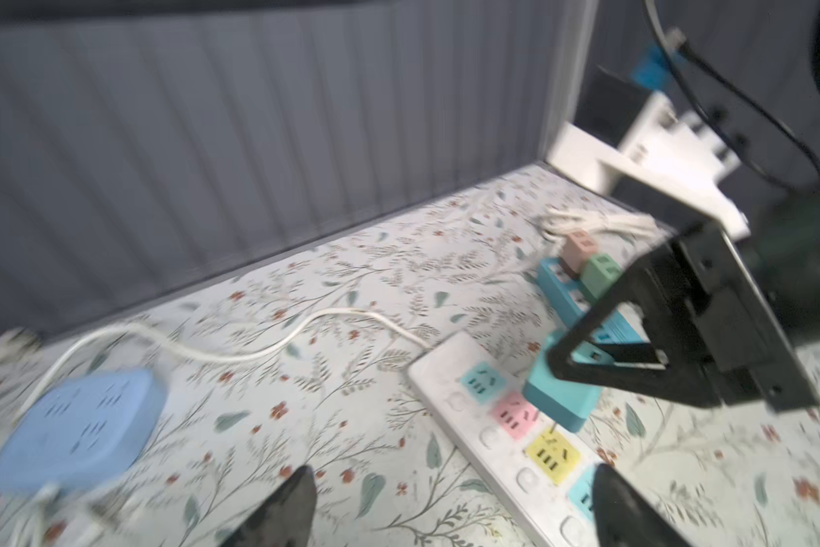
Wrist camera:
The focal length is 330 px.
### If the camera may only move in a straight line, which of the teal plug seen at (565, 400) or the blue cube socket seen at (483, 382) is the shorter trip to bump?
The teal plug

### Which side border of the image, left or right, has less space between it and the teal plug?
Right

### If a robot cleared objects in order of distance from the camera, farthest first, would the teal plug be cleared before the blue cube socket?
No

